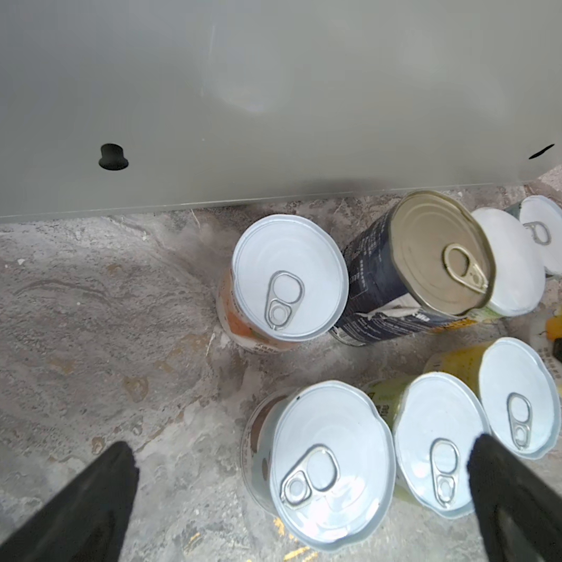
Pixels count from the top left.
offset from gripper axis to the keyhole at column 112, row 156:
10 cm left / 5 cm up.
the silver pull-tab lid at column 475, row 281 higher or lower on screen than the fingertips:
Higher.
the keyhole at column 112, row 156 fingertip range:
17 cm.
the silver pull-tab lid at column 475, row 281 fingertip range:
16 cm.
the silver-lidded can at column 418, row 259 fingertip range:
13 cm.
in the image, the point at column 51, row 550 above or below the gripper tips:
Below.
